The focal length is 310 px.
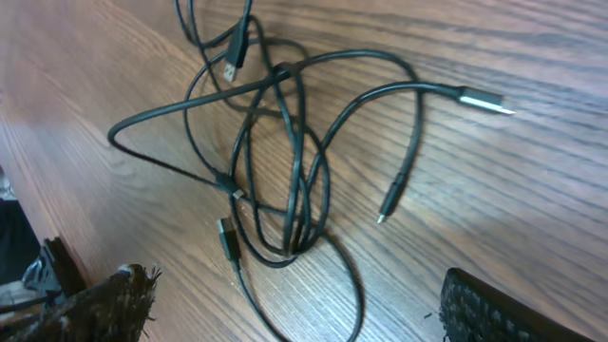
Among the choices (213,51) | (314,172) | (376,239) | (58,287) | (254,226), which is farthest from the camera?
(58,287)

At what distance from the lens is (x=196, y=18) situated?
1.068 feet

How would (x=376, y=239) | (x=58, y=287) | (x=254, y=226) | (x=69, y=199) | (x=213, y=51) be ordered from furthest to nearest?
(x=69, y=199) → (x=58, y=287) → (x=213, y=51) → (x=254, y=226) → (x=376, y=239)

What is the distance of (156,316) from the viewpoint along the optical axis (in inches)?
13.89

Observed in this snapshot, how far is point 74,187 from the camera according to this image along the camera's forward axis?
46.8 cm

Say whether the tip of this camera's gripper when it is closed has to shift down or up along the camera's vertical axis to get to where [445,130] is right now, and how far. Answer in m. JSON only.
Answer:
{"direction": "up", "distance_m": 0.059}

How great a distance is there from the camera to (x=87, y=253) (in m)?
0.443

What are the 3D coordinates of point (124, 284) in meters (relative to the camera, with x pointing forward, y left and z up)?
(0.079, 0.046, -0.030)

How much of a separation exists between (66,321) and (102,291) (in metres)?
0.012

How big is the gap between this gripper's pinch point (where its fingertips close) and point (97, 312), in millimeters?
53

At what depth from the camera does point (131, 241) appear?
383 millimetres

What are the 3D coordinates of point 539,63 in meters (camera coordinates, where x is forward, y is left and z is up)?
(0.170, -0.133, 0.059)

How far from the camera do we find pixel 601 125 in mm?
157

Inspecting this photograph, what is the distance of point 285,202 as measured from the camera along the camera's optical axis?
0.852ft

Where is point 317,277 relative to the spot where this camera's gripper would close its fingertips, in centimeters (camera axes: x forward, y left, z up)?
(14.7, -1.3, -5.1)

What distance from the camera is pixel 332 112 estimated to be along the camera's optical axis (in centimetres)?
23.8

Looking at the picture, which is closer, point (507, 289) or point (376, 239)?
point (507, 289)

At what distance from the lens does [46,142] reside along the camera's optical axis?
1.742ft

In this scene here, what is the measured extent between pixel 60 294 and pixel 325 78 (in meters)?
0.459

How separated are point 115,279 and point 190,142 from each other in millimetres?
262

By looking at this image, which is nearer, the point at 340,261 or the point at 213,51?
the point at 340,261

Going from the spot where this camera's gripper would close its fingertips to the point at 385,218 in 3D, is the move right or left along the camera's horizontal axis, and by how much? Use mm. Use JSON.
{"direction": "right", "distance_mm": 59}

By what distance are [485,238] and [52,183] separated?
621 mm

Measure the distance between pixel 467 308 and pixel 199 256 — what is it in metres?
0.282

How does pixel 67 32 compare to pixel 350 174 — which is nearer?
pixel 350 174

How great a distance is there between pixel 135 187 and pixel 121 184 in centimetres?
3.3

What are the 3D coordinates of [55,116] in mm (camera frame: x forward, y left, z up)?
(511, 412, 89)
